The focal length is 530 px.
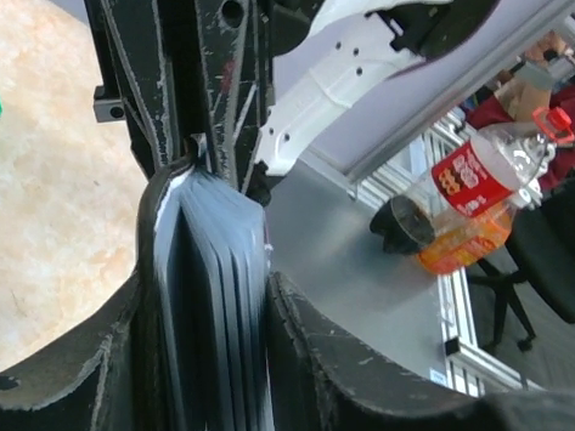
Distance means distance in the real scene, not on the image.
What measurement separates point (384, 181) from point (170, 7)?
0.931m

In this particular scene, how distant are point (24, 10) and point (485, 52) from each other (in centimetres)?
69.2

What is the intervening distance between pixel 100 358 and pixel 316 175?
2.907 feet

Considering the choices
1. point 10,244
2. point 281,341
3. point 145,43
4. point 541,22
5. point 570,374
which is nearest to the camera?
point 281,341

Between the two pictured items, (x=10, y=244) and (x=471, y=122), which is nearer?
(x=10, y=244)

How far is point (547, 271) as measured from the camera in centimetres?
244.3

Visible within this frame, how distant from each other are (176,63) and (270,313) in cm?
10.1

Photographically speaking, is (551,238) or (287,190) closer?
(287,190)

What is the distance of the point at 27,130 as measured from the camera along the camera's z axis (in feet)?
1.981

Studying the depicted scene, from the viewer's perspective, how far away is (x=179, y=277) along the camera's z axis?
124mm

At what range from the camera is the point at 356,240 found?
0.922 meters

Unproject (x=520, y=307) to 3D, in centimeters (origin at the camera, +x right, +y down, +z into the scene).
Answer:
(114.4, 46.0, 280.2)

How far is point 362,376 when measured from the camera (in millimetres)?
79

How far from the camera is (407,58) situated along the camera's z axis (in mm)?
527

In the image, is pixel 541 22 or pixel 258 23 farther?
pixel 541 22

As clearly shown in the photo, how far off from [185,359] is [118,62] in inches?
4.95

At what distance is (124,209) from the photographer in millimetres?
636

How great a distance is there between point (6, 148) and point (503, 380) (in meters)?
0.841

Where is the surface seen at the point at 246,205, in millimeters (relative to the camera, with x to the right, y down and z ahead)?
(-11, -3, 137)

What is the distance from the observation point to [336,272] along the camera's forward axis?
2.750 ft

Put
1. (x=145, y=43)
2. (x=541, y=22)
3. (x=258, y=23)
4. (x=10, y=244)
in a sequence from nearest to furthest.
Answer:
(x=145, y=43), (x=258, y=23), (x=10, y=244), (x=541, y=22)

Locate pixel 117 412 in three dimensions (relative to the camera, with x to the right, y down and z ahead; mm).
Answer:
(-27, 31, 79)

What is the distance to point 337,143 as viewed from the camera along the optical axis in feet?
3.200
